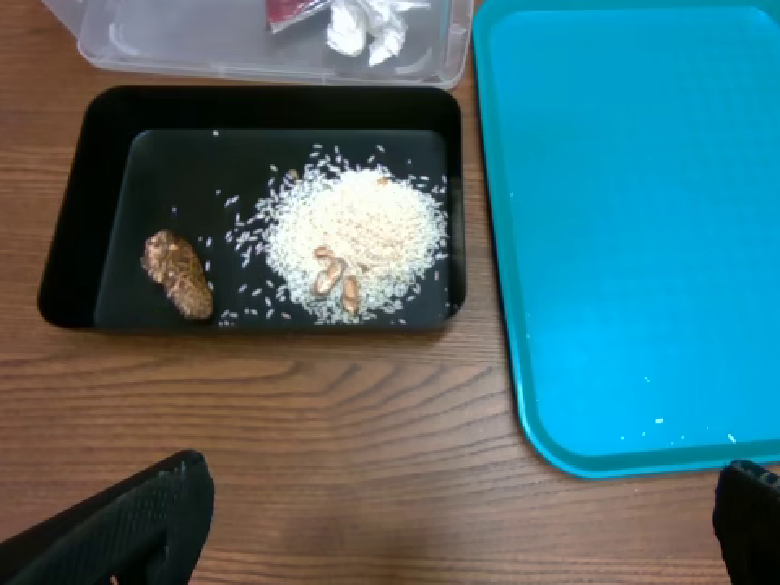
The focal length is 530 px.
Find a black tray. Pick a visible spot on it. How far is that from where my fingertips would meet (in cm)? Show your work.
Where the fingertips would meet: at (461, 481), depth: about 9.5 cm
Black tray: at (177, 143), depth: about 41.0 cm
Forward = object depth - fingertip depth = 41.0 - 9.5 = 31.5 cm
Right of the fingertips: about -22.5 cm
Down from the fingertips: about -15.1 cm
Distance = sqrt(forward^2 + right^2 + down^2) = sqrt(31.5^2 + (-22.5)^2 + (-15.1)^2) = 41.6 cm
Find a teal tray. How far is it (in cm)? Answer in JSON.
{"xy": [722, 340], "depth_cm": 38.2}
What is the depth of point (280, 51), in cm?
41.5
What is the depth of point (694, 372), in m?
0.373
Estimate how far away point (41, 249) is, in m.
0.379
